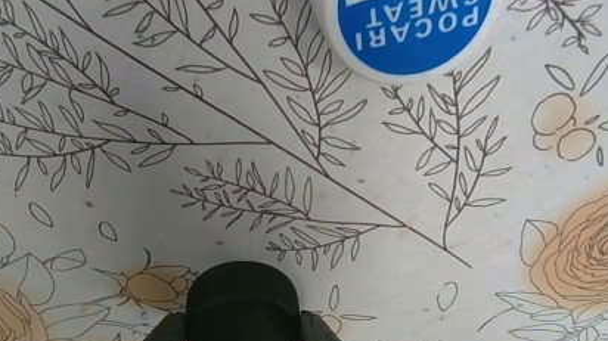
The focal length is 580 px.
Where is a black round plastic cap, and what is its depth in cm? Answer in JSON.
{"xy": [244, 319], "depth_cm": 14.1}
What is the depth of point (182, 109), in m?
0.117
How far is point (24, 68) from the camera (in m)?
0.111
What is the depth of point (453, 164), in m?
0.128
